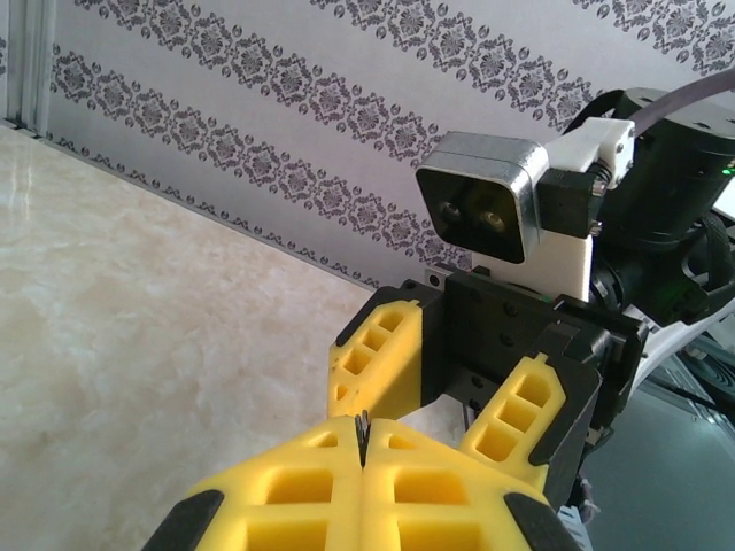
[request] Could you check if the point at (521, 179) is closer to the camera than 10 inches? Yes or no?
[reply] Yes
[request] Estimate how far from the lens the point at (172, 68) is.
[reply] ~25.2 inches
[request] The point at (721, 379) — depth?
[reply] ~47.3 inches
